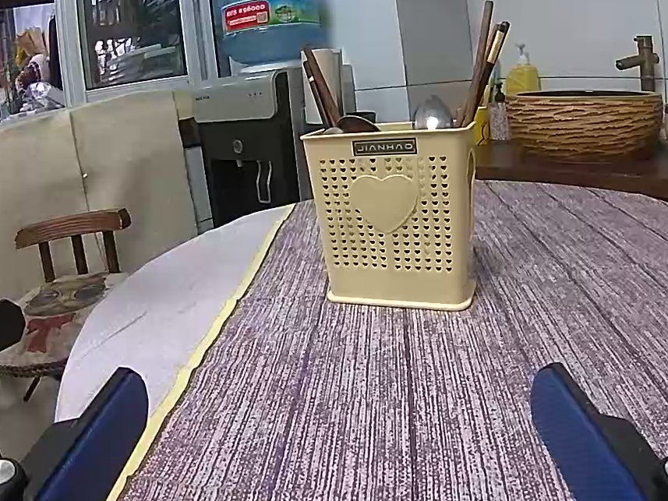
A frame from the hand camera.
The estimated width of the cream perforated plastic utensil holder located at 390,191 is 5.2 inches.
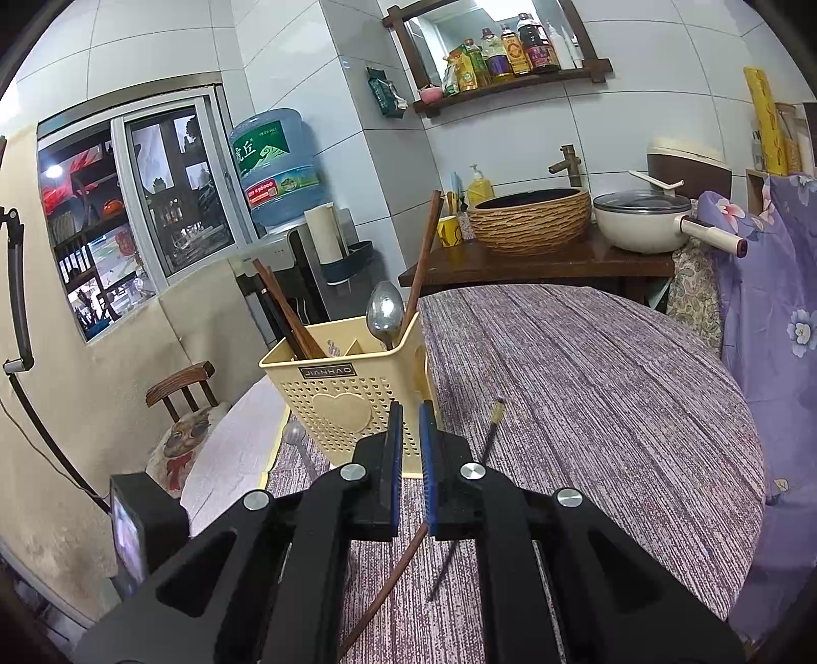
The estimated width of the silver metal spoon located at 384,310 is 1.4 inches.
